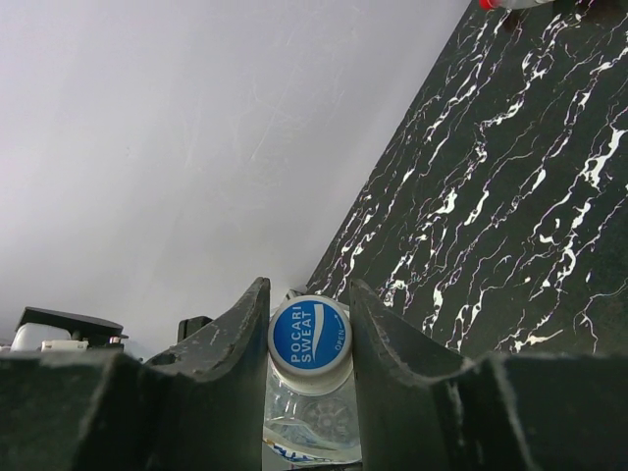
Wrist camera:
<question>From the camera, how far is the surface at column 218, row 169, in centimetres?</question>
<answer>Around 71.7cm.</answer>
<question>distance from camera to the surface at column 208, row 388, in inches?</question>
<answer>Around 2.5in.</answer>
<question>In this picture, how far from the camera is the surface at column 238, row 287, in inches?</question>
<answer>Around 32.7in.</answer>
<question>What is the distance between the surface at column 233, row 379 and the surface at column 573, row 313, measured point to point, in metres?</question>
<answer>Around 0.388m.</answer>
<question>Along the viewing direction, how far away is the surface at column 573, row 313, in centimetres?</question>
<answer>Around 36.3cm.</answer>
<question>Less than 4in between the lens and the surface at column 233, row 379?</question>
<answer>Yep.</answer>
